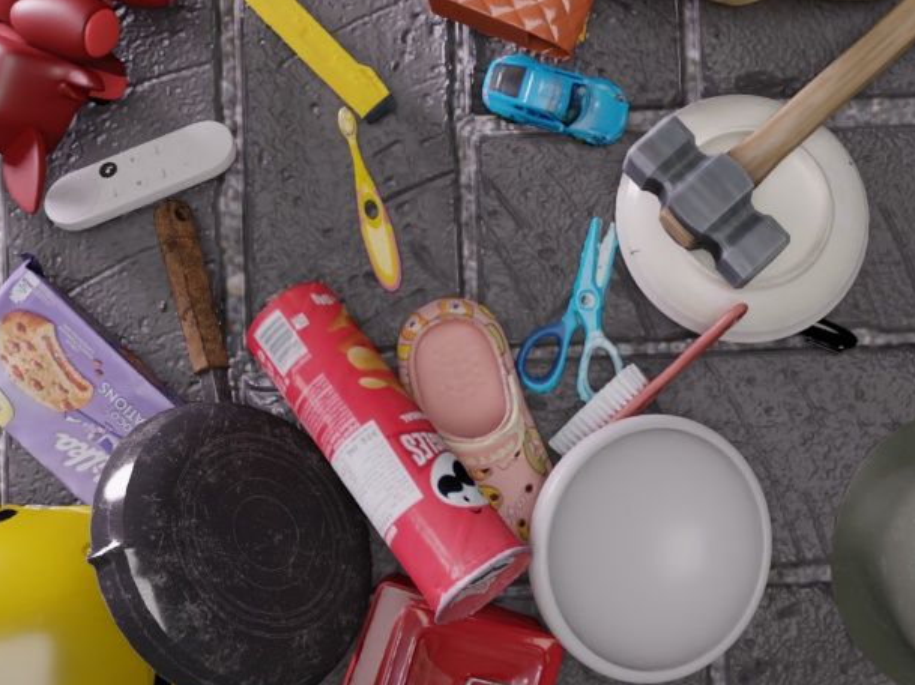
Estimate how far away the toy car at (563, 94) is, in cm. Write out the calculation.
Edge pixels: (483, 77), (627, 120)
Actual span parallel to the image plane ≈ 10.7 cm
Apparent span = √((627 - 483)² + (120 - 77)²) = 150 px
Focal length ≈ 1380 px
Distance from the camera = focal length · actual span / apparent span = 1380 · 10.7 / 150 = 98.4 cm
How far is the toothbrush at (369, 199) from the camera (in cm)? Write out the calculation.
Edge pixels: (341, 107), (394, 292)
Actual span parallel to the image plane ≈ 13.5 cm
Apparent span = √((394 - 341)² + (292 - 107)²) = 192 px
Distance from the camera = focal length · actual span / apparent span = 1380 · 13.5 / 192 = 97.0 cm
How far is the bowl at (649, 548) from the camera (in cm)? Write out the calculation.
Edge pixels: (649, 414), (649, 684)
Actual span parallel to the image plane ≈ 18.3 cm
Apparent span = 684 - 414 = 270 px
Distance from the camera = focal length · actual span / apparent span = 1380 · 18.3 / 270 = 93.5 cm
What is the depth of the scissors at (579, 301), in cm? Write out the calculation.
Edge pixels: (616, 231), (527, 390)
Actual span parallel to the image plane ≈ 13.0 cm
Apparent span = √((616 - 527)² + (390 - 231)²) = 182 px
Distance from the camera = focal length · actual span / apparent span = 1380 · 13.0 / 182 = 98.6 cm
